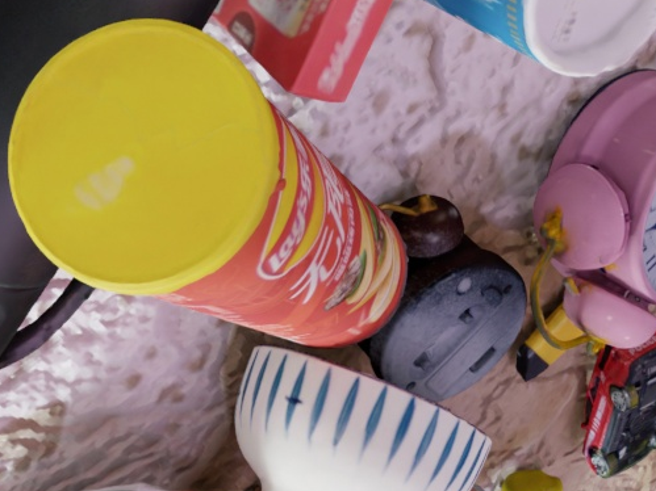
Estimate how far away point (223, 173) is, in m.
0.372
